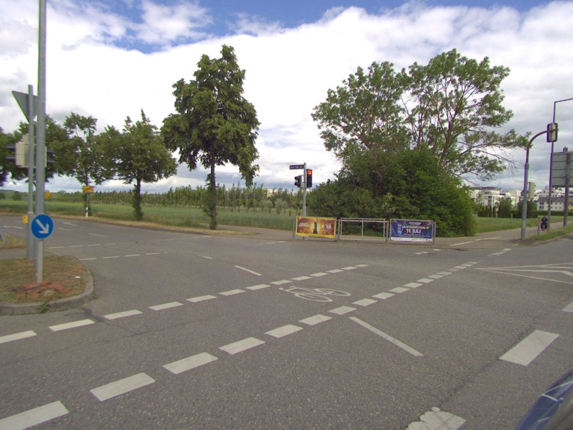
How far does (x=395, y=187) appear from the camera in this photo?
23.5 meters

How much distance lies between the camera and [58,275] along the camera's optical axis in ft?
22.1

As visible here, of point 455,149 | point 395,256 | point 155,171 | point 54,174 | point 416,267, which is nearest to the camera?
point 416,267

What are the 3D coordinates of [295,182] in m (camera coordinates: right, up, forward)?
(0.43, 1.49, 17.55)

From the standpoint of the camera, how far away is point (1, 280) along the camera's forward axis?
20.5 feet

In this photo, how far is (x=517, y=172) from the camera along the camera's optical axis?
27.9 m

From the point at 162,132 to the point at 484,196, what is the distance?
44.1 meters

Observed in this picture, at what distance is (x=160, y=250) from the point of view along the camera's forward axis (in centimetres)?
1292

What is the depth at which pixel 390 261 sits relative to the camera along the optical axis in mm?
11023

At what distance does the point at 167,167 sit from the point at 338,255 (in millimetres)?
19810

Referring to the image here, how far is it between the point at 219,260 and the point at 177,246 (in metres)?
4.07

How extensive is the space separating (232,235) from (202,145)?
8071 millimetres

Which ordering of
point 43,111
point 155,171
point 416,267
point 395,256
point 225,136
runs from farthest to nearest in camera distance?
point 155,171 → point 225,136 → point 395,256 → point 416,267 → point 43,111

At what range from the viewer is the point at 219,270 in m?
8.91

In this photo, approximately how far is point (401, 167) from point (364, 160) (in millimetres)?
2517

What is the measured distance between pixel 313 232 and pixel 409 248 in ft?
13.9

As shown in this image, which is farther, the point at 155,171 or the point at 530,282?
the point at 155,171

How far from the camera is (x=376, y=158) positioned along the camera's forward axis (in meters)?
23.3

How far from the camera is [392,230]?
645 inches

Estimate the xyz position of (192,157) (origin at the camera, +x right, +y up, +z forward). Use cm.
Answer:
(-649, 381, 2490)

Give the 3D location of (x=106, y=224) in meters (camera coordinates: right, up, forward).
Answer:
(-13.77, -0.74, 27.22)

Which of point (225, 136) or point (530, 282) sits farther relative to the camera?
point (225, 136)

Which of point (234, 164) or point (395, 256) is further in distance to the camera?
point (234, 164)
